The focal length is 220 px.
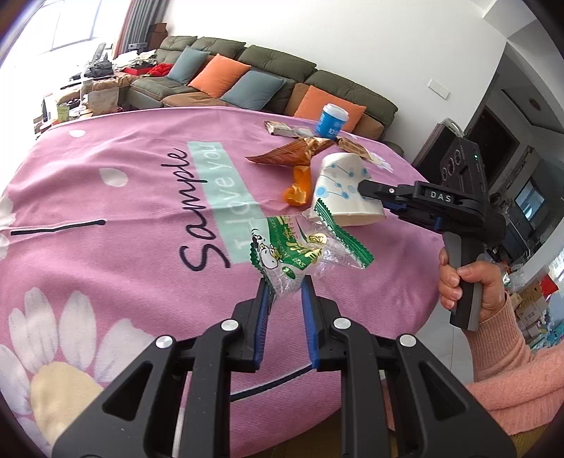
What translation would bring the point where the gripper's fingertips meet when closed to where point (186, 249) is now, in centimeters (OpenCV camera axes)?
(-7.0, -1.9, 1.1)

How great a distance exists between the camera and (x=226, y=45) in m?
1.336

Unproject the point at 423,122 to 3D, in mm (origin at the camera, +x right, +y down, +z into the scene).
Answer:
(1001, -753, 1197)

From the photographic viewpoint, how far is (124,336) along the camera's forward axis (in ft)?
0.275

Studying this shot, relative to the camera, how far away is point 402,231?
277mm

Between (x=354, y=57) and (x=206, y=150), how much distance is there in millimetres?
1574

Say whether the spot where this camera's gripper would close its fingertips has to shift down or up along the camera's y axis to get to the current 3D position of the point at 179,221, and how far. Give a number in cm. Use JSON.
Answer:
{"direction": "up", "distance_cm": 3.9}

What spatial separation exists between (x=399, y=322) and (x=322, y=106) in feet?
4.212

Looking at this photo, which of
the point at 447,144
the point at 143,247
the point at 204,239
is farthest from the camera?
the point at 447,144

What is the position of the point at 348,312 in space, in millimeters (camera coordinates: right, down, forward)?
(49, 67, 156)

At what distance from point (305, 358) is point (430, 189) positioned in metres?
0.169

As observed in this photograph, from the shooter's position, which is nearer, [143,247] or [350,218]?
[143,247]

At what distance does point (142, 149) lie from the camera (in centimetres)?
19.2

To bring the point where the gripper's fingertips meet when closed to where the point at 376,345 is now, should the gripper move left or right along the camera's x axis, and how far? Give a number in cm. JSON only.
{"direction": "right", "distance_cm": 3.4}

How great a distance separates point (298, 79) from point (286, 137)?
4.221 feet

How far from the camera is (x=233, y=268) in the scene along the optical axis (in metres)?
0.147

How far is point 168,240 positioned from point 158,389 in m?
0.117

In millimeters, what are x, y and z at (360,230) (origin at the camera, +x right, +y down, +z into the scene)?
(86, 4, 238)

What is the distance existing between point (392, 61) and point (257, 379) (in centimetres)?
175.3

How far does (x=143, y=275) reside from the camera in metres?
0.115

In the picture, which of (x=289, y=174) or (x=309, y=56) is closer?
(x=289, y=174)

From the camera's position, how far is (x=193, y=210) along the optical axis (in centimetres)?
16.8

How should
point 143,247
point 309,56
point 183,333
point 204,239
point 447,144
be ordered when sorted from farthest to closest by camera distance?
point 309,56 → point 447,144 → point 204,239 → point 143,247 → point 183,333

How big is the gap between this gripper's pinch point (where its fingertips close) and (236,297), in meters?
0.033

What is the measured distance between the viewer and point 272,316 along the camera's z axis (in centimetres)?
13.3

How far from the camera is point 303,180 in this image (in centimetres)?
23.6
